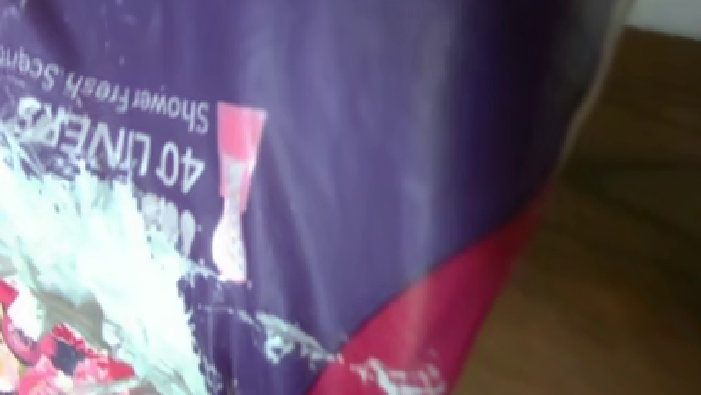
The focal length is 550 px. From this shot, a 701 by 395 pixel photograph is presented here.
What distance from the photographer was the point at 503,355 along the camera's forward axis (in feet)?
0.937

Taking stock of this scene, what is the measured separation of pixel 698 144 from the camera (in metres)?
0.312

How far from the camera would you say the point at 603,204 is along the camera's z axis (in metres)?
0.307

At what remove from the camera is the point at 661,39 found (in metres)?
0.337

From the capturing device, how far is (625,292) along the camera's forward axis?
0.289 metres

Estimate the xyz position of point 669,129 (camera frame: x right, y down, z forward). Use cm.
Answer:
(17.3, -3.8, 31.7)

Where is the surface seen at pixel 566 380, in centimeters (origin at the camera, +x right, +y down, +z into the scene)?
(10.1, 8.6, 27.8)

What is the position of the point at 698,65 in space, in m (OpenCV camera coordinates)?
(0.196, -0.076, 0.328)

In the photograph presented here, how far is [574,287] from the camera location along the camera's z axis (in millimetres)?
294

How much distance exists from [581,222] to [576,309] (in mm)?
46

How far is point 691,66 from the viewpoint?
1.079 feet

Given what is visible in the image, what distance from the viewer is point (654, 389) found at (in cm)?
27.2

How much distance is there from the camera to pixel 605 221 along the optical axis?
0.304 meters
